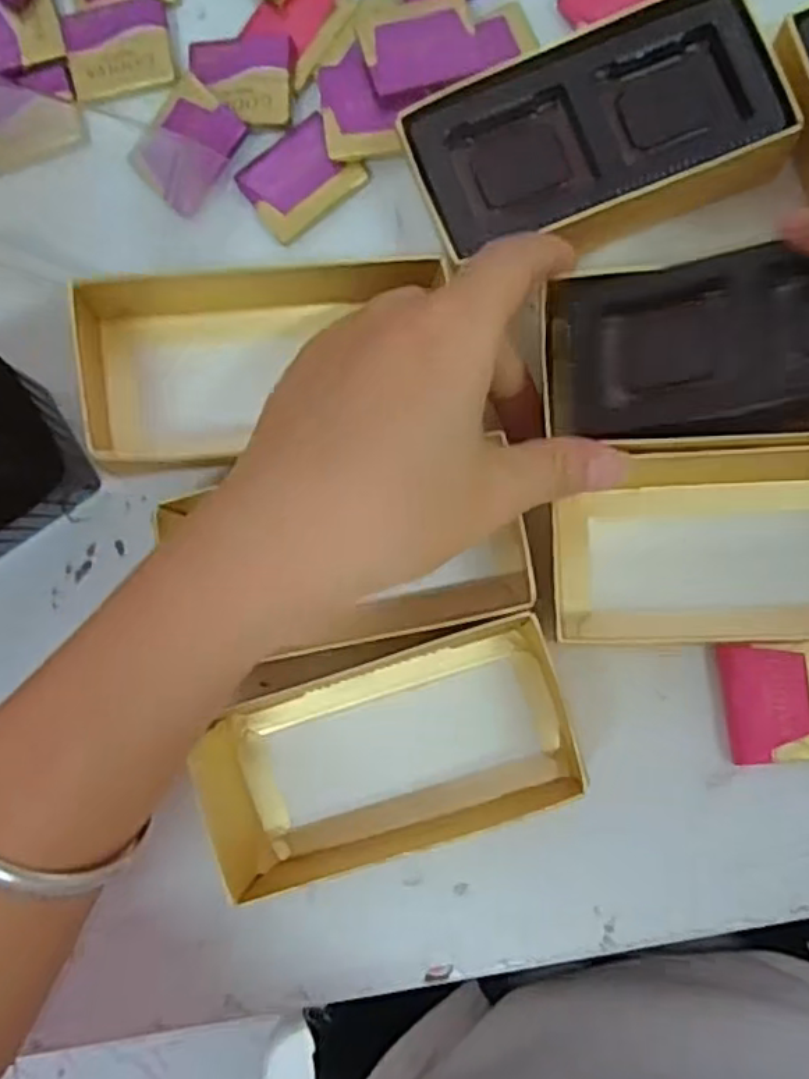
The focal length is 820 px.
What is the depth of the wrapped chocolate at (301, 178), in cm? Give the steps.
Edges: (272, 234), (362, 162)
Physical size ≈ 4.2 cm
Size in the image = √((362 − 272)² + (234 − 162)²) = 115 px
Distance = focal length × physical size / size in the image = 820 × 4.2 / 115 = 29.9 cm
